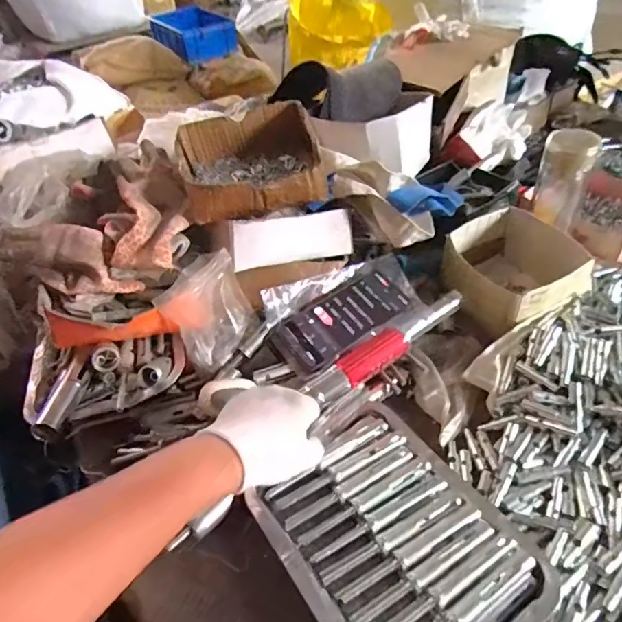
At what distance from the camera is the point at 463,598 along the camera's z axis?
0.39 m

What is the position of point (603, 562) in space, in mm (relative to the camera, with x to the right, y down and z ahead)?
(255, 219, 416)

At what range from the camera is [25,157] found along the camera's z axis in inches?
24.75

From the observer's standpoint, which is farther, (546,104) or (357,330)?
(546,104)

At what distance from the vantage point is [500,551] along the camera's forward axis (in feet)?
1.34

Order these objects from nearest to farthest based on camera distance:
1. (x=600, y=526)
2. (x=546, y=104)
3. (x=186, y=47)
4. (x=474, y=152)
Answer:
(x=600, y=526), (x=474, y=152), (x=546, y=104), (x=186, y=47)

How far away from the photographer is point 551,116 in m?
1.07

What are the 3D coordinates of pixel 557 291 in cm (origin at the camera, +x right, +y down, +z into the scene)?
(29.8, -2.4, 57.6)

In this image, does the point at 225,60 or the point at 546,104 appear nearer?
the point at 546,104

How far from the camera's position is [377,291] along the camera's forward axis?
0.61m

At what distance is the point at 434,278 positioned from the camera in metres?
0.69

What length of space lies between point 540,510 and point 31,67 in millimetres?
1781

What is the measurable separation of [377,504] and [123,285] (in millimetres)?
375

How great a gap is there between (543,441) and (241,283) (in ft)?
1.27

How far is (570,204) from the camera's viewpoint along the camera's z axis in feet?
2.21

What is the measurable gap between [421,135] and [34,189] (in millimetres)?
543

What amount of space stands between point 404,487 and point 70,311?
1.374ft

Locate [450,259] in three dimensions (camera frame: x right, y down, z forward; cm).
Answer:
(19.0, -7.1, 65.1)

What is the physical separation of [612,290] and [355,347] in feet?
1.15

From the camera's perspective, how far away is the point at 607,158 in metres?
0.93

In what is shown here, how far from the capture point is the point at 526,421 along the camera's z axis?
1.698 ft

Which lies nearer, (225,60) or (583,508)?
(583,508)

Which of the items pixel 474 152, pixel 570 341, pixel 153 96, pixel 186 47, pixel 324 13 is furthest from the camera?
pixel 186 47
